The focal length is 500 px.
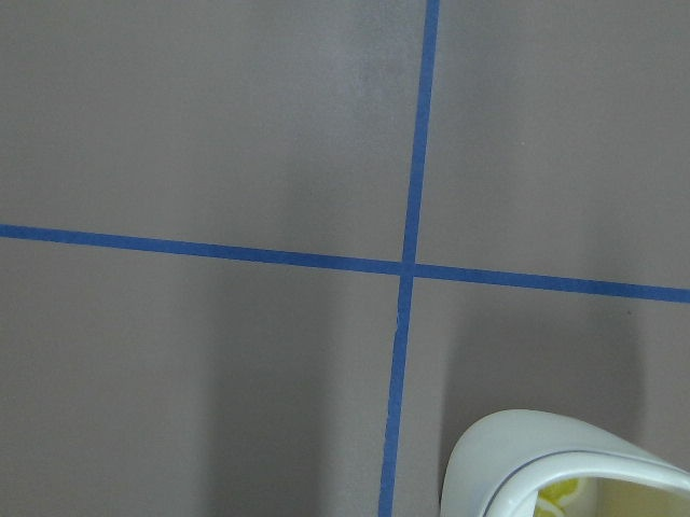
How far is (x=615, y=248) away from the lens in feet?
1.223

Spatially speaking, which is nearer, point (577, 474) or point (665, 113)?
point (577, 474)

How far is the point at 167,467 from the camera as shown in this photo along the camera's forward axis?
374 mm

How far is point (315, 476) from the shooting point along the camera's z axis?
369 millimetres

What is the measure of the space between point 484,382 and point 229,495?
208mm

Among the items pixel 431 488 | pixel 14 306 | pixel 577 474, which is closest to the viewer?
pixel 577 474

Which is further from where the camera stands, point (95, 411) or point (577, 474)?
point (95, 411)

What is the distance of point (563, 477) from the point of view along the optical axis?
228mm

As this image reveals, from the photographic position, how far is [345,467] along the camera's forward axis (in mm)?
369

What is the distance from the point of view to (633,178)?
376mm

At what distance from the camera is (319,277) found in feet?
1.247

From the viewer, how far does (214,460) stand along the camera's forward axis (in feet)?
1.224

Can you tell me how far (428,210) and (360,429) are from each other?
17.2 centimetres

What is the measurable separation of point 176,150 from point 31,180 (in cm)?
11.9

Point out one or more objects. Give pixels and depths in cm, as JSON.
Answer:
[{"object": "cream container", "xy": [538, 463], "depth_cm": 23.5}]

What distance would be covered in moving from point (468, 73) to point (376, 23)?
83 mm

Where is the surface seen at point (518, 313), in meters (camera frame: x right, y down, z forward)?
(0.128, 0.043, 0.372)

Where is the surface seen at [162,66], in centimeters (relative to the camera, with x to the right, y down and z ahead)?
(-14.7, -15.3, 39.8)
